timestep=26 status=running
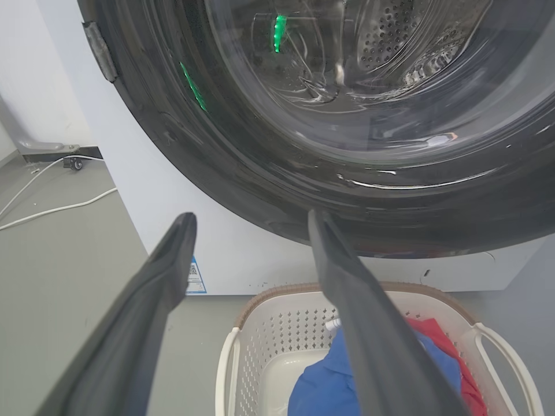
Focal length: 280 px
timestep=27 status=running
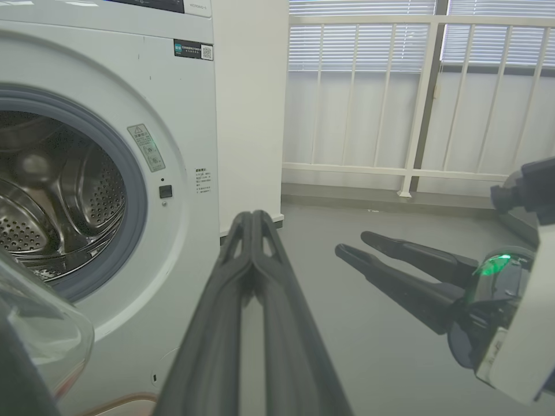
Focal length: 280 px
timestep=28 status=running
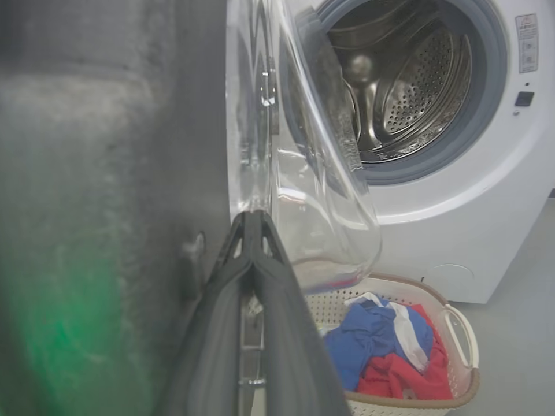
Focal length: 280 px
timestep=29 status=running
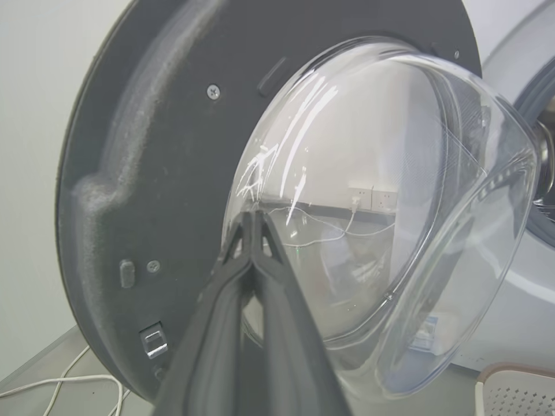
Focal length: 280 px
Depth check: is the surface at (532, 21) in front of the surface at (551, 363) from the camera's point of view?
yes
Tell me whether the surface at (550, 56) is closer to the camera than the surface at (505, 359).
yes
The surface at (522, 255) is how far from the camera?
The camera sees the surface at (522, 255) at a depth of 45.8 centimetres.
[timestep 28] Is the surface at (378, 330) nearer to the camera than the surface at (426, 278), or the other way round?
When the surface at (426, 278) and the surface at (378, 330) are compared by distance to the camera, the closer is the surface at (378, 330).
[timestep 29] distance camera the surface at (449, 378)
The surface at (449, 378) sits 59.9 centimetres from the camera.
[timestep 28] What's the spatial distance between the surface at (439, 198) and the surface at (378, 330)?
Measured point to point, the surface at (439, 198) and the surface at (378, 330) are 27.3 centimetres apart.
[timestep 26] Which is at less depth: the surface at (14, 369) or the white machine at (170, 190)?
Of the surface at (14, 369) and the white machine at (170, 190), the shallower in depth is the white machine at (170, 190).
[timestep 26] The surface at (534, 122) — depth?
The image puts the surface at (534, 122) at a depth of 27.6 centimetres.
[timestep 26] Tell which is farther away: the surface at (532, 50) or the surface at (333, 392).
Of the pair the surface at (532, 50) and the surface at (333, 392), the one farther out is the surface at (333, 392).
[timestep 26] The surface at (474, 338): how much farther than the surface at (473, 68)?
Behind the surface at (473, 68), at a greater camera distance, sits the surface at (474, 338), by 4.8 centimetres.
